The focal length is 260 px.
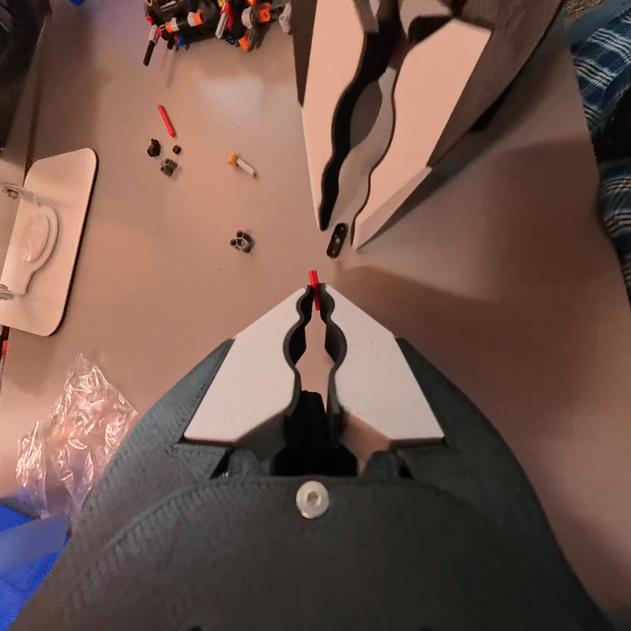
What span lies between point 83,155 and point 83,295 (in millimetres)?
175

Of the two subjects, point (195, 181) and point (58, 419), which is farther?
point (58, 419)

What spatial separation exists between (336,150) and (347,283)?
75 mm

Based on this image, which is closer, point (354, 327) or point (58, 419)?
point (354, 327)

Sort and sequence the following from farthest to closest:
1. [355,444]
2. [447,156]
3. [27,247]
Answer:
[27,247] > [447,156] > [355,444]

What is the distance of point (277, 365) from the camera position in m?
0.08

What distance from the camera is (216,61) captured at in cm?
25.1

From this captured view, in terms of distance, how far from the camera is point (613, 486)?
11.4 centimetres

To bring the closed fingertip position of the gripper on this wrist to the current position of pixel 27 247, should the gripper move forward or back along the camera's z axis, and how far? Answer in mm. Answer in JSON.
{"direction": "forward", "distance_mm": 175}

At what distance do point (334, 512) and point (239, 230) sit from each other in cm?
20.7

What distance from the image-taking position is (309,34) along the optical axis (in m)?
0.11

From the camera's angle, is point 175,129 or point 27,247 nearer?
point 175,129

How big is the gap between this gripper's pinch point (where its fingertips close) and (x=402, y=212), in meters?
0.07

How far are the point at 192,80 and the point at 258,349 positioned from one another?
1.037 feet

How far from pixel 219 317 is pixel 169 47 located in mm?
293

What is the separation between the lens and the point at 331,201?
0.16 meters

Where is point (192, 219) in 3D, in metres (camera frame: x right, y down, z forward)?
(-0.111, -0.086, 0.237)

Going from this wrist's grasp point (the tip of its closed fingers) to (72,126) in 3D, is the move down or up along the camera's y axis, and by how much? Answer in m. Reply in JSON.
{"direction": "up", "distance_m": 0.231}

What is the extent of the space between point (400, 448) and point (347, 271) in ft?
0.42

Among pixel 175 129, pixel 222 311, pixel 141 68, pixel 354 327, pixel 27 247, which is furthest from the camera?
pixel 27 247

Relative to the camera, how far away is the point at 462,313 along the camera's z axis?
145mm

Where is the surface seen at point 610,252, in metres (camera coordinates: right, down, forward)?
(0.138, -0.029, 0.124)

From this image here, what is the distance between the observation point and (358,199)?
0.582 ft

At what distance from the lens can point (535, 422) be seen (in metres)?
0.13

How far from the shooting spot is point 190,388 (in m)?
0.08

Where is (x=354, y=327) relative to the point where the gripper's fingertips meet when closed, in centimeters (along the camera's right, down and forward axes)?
(1.5, 2.0, -5.1)

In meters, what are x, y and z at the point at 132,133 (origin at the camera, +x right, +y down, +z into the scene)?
(-0.201, -0.199, 0.291)
